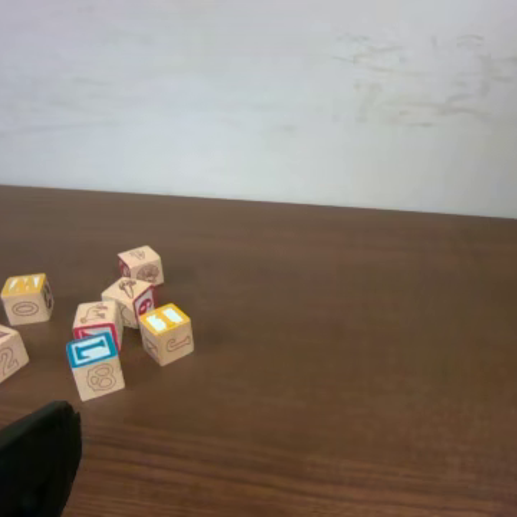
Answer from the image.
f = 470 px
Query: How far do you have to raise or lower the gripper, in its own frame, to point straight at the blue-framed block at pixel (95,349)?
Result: down 121 mm
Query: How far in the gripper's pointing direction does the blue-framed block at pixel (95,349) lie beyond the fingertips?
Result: 193 mm
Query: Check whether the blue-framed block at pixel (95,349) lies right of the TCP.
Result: no
